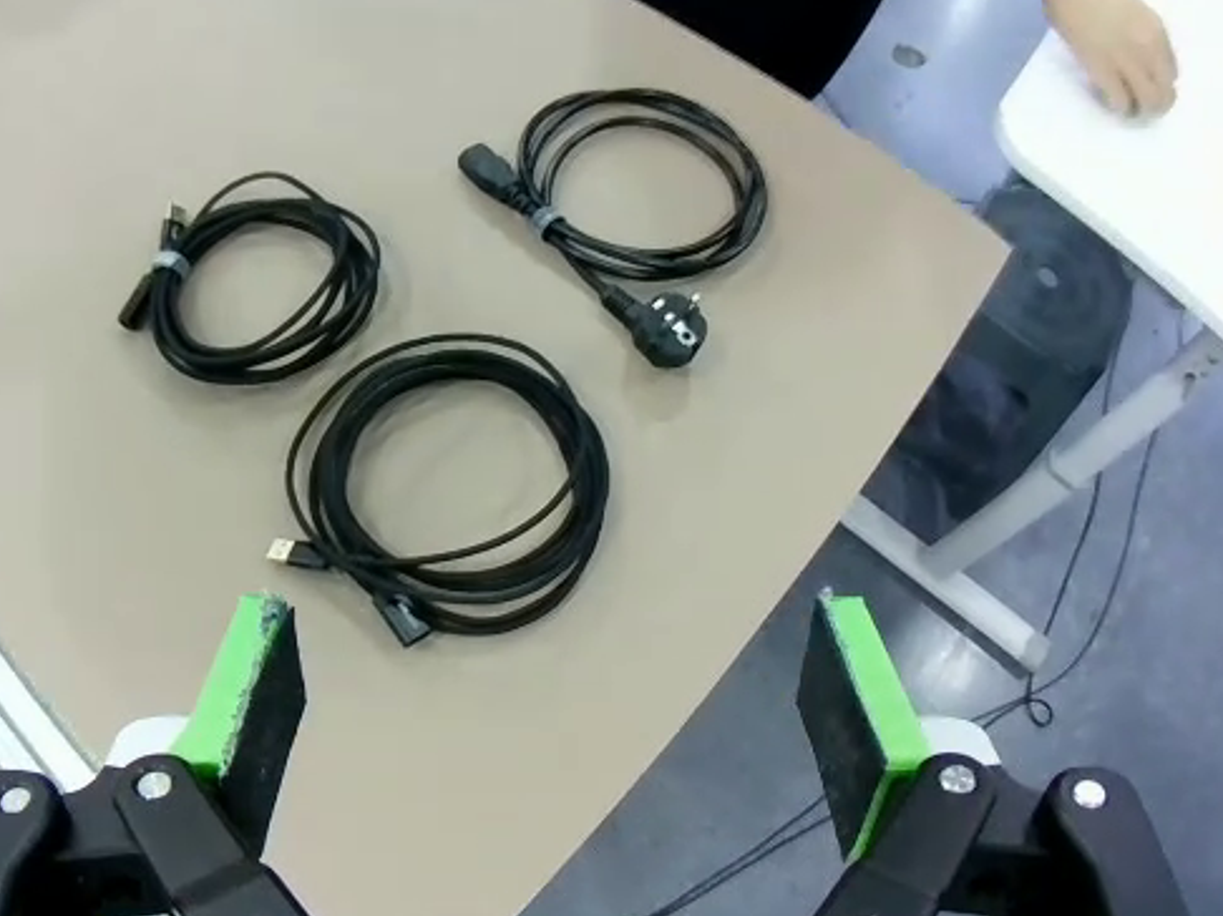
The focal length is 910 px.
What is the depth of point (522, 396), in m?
0.486
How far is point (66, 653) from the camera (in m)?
0.424
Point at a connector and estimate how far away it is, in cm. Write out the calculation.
Location: (665, 325)
Edge pixels: (650, 364), (655, 297)
Size in pixels = √((655 - 650)² + (364 - 297)²) = 67 px
Actual size ≈ 3.7 cm
Distance from the camera = focal length × actual size / size in pixels = 910 × 3.7 / 67 = 50.3 cm
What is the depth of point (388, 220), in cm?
54.4
